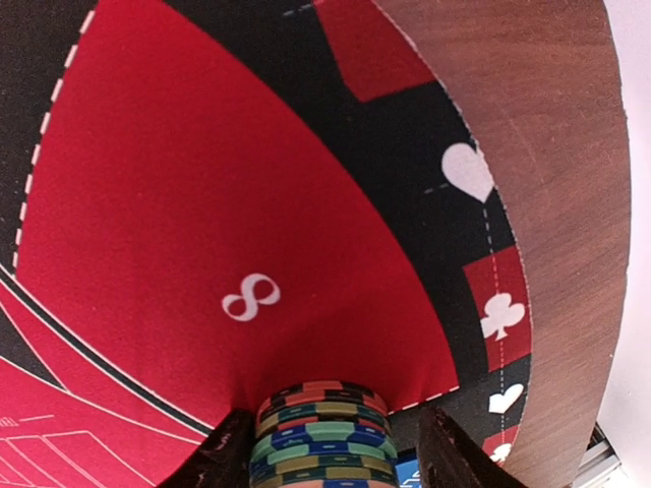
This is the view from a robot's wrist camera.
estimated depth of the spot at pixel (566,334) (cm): 10
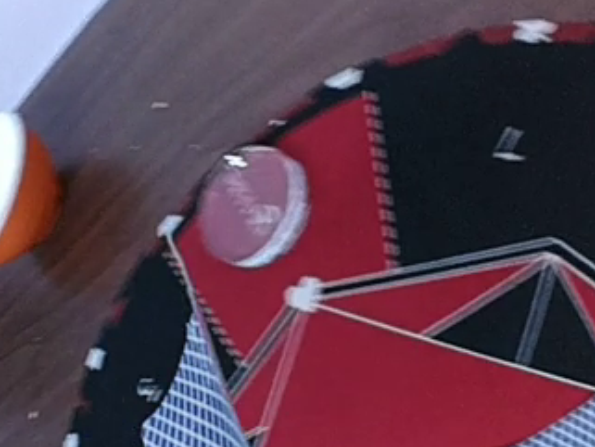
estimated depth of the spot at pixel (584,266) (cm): 21
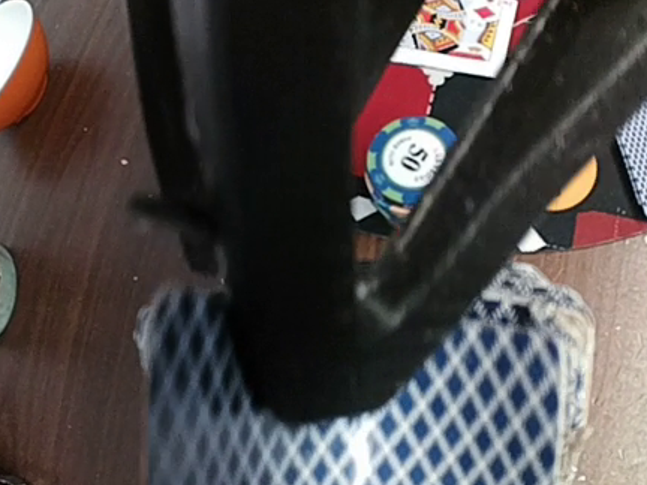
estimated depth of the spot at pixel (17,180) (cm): 34
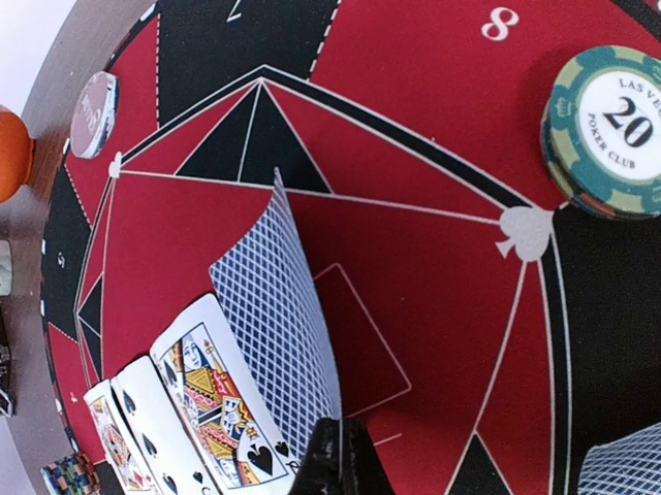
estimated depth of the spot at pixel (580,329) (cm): 8
